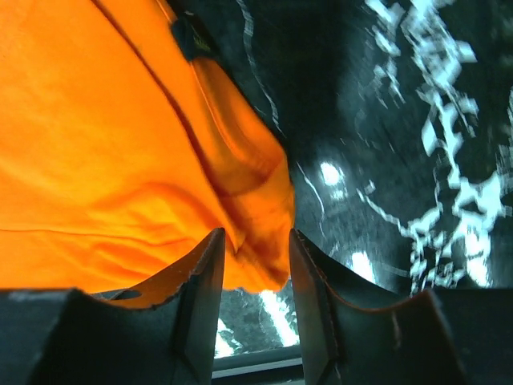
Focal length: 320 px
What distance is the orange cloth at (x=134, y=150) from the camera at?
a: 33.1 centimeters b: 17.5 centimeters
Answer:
b
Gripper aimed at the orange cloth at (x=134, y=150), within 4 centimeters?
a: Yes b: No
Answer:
b
